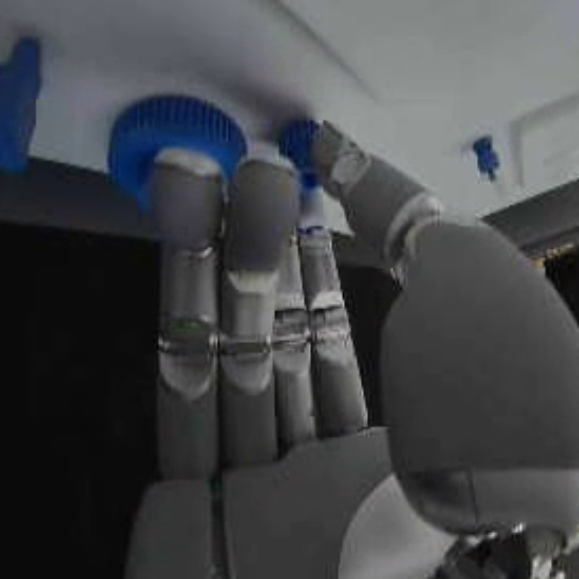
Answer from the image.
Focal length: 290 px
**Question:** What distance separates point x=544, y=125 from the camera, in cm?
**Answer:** 10.0 cm.

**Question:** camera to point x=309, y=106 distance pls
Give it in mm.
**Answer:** 109 mm.

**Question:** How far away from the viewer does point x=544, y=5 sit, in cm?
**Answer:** 4.8 cm.

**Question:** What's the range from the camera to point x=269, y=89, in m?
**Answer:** 0.099 m.

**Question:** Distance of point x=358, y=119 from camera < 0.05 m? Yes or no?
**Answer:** No.

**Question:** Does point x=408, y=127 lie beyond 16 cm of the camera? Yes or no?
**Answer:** No.

